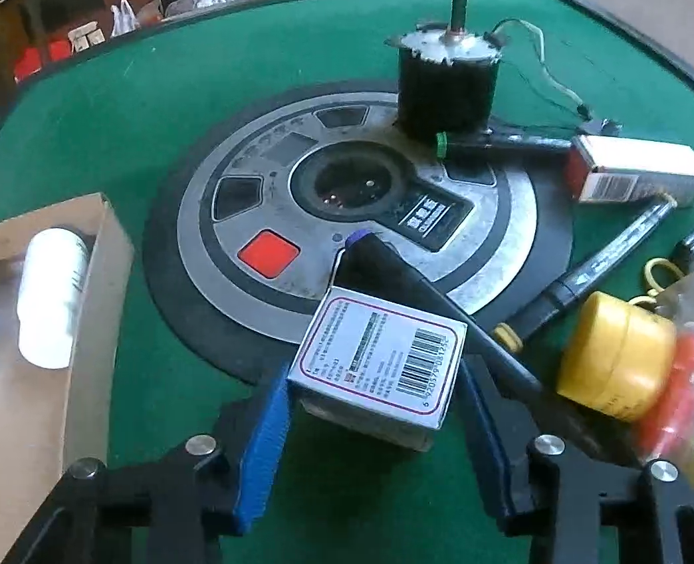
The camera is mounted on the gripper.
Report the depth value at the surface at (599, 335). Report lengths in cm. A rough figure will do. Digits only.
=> 11
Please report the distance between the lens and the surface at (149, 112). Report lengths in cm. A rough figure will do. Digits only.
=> 28
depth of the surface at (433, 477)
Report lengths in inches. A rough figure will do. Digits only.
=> 5
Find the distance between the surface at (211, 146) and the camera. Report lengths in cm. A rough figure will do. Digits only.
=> 24
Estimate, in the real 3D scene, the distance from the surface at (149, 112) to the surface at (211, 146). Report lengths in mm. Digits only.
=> 98
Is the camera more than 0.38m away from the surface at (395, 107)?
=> No.
